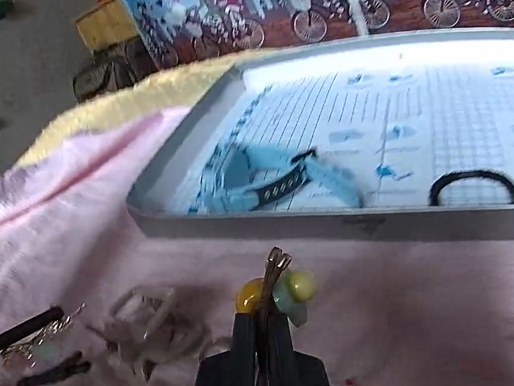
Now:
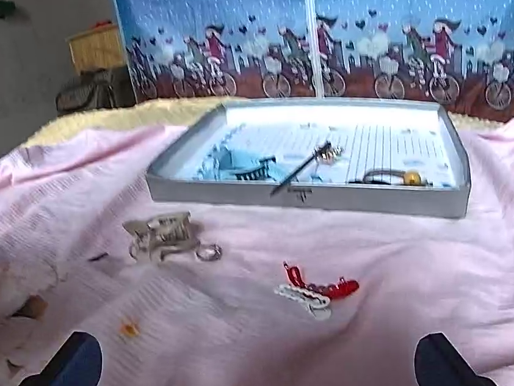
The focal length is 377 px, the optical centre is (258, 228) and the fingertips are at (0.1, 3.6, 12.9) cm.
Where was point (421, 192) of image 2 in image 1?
out of view
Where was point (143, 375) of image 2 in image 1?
out of view
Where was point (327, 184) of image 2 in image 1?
[408, 205]
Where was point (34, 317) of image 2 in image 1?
out of view
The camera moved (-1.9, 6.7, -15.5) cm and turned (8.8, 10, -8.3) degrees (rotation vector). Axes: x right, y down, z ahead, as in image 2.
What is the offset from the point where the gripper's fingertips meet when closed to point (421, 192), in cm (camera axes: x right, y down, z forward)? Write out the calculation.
Match in image 1: out of view, so can't triangulate
Estimated depth ≈ 31.7 cm
Right of the camera ≈ 14.7 cm
Down from the camera ≈ -3.2 cm
Offset = (right, down, depth) − fingertips = (14.7, -3.2, 31.7) − (0.1, 3.6, 12.9) = (14.6, -6.8, 18.8) cm
Is that point where the fingertips would close? no
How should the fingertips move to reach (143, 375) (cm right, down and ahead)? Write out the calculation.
Match in image 1: out of view, so can't triangulate
Estimated depth ≈ 18.2 cm
Right of the camera ≈ -6.1 cm
Down from the camera ≈ 7.8 cm
Offset = (right, down, depth) − fingertips = (-6.1, 7.8, 18.2) − (0.1, 3.6, 12.9) = (-6.2, 4.2, 5.3) cm
Is that point where the fingertips would close? no
